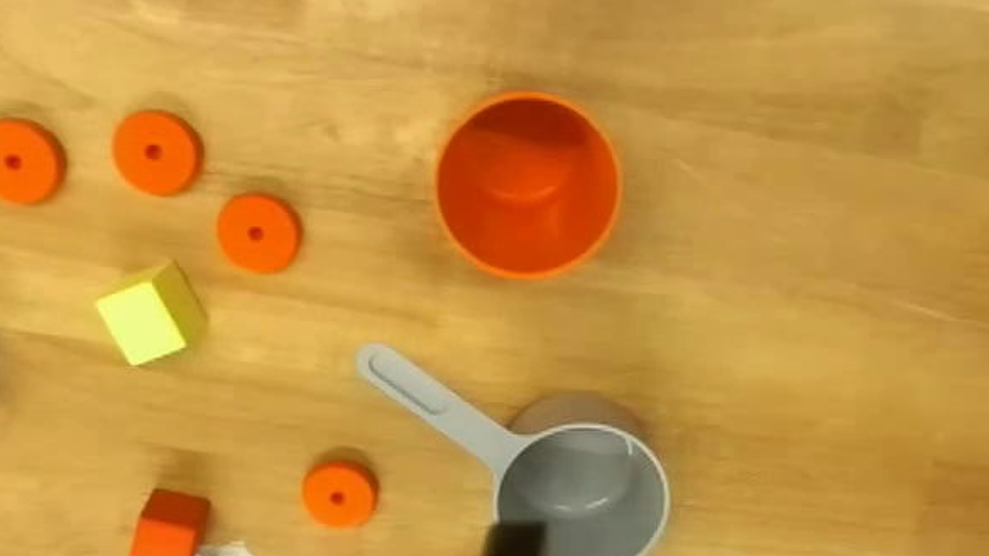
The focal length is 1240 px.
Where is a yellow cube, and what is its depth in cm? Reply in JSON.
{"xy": [154, 311], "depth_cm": 56.2}
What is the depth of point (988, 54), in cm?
59.6
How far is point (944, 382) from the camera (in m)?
0.663
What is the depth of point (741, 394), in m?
0.650
